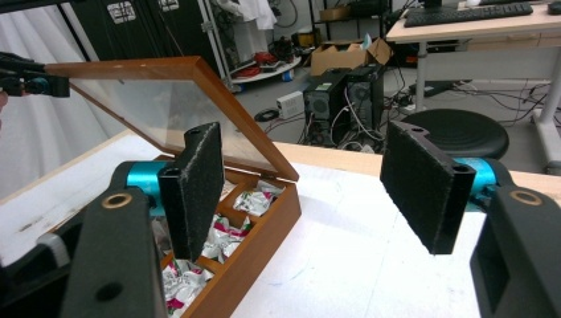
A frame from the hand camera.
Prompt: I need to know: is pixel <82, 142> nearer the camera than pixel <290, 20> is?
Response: yes

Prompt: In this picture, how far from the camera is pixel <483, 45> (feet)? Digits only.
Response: 5

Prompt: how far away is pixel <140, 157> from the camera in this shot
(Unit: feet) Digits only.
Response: 2

